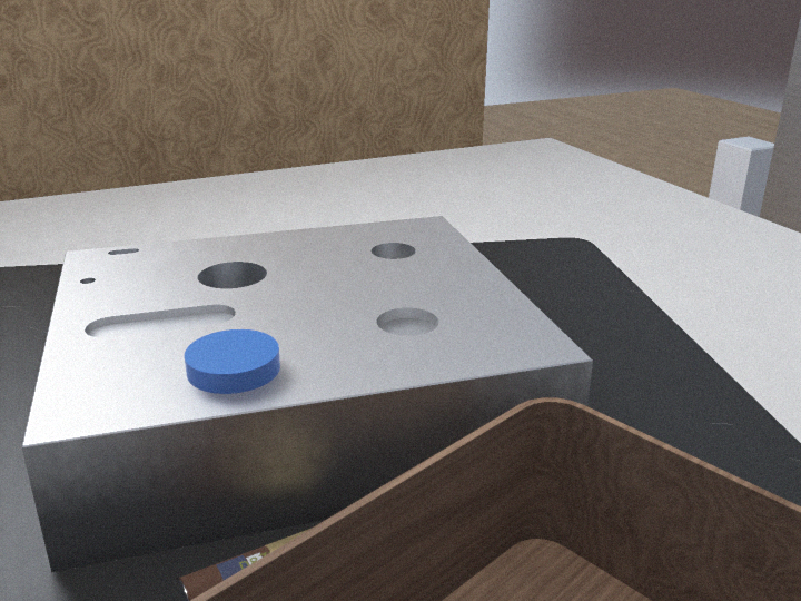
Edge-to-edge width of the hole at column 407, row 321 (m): 0.025
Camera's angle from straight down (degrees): 65
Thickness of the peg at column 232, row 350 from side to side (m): 0.032
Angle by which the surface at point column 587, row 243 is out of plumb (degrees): 89
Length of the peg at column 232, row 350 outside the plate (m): 0.008
